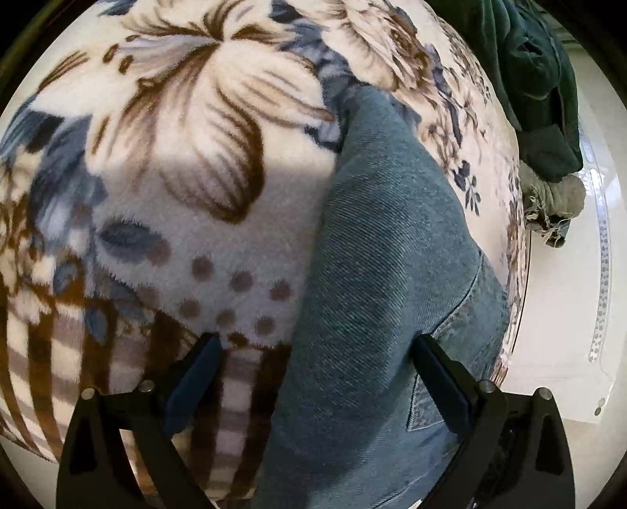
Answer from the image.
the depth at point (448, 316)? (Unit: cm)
~13.3 cm.
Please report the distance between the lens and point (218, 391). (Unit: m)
~0.100 m.
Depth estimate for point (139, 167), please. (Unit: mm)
~71 mm.
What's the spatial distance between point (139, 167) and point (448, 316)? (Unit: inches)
~7.2 in.
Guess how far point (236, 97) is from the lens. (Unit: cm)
~8.9 cm.
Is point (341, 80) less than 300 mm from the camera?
Yep.
